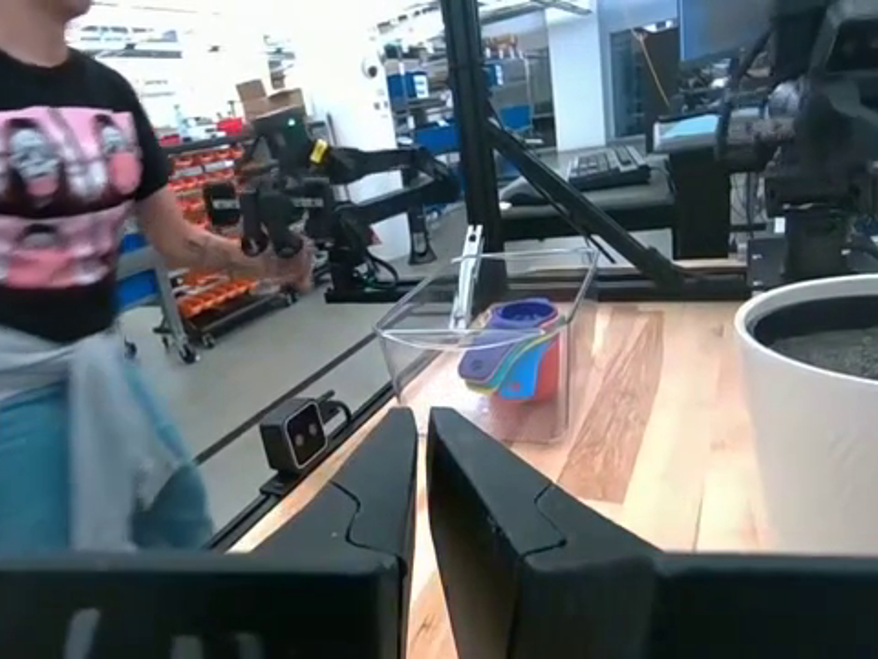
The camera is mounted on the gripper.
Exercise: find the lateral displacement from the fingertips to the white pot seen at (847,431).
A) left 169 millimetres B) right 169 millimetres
B
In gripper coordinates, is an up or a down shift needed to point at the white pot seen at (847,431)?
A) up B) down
B
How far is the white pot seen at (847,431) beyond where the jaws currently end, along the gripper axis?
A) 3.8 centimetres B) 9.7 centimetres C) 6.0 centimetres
B
